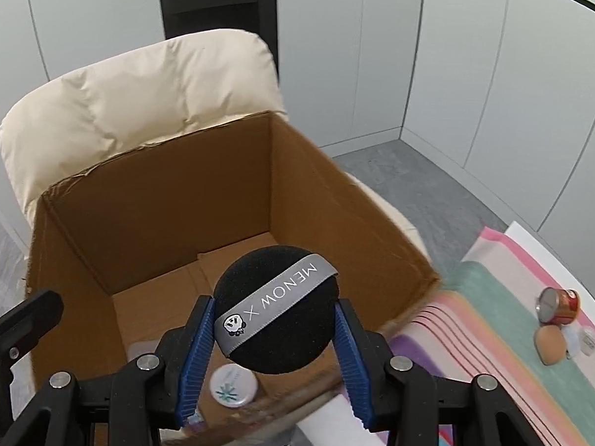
Input: Determine whether the round black powder puff is narrower than 0.9 inches. True or false?
Output: False.
Input: What's the straight distance from the round black powder puff at pixel (x=284, y=345) over to the open cardboard box at pixel (x=171, y=222)?
Output: ~12.4 inches.
Input: Which is the more faraway one, the round black powder puff or the open cardboard box?
Output: The open cardboard box.
